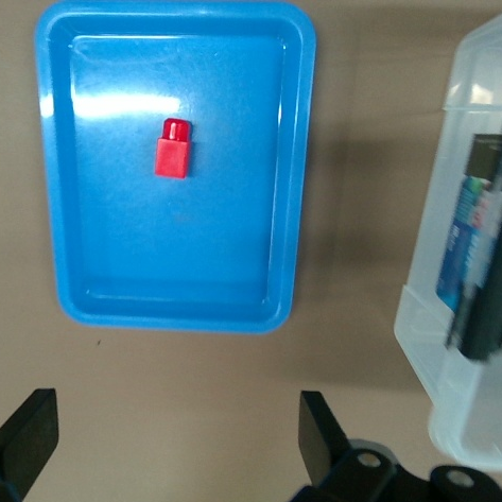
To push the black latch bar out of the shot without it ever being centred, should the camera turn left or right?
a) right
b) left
b
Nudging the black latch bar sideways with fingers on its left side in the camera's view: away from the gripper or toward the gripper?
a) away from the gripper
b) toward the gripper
a
